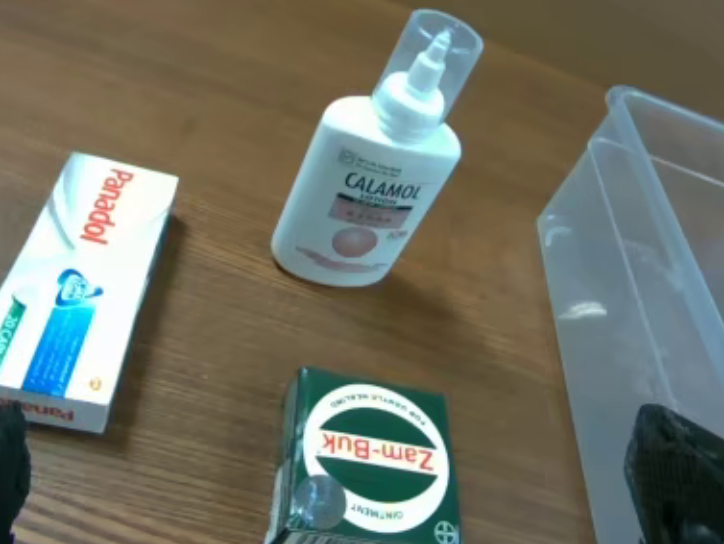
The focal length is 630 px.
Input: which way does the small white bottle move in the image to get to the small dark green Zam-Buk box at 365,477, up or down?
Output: down
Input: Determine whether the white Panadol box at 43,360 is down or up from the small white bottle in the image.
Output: down
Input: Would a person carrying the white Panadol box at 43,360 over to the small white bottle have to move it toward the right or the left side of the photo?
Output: right
